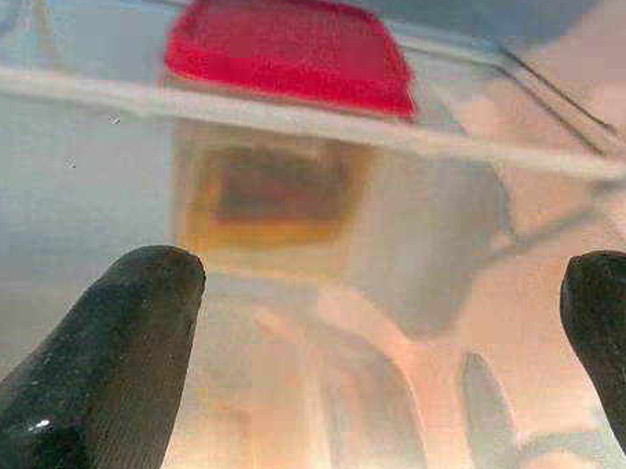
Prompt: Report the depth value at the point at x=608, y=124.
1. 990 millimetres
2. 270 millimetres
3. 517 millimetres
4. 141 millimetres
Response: 4

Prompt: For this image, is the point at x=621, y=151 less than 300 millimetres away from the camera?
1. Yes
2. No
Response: 1

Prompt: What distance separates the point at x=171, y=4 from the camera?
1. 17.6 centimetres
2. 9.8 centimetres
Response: 1

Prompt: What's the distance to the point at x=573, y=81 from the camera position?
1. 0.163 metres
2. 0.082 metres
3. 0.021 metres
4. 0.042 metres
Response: 1

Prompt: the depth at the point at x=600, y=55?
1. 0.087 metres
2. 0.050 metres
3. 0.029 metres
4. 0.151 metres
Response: 4

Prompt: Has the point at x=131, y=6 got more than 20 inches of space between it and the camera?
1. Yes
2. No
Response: 2

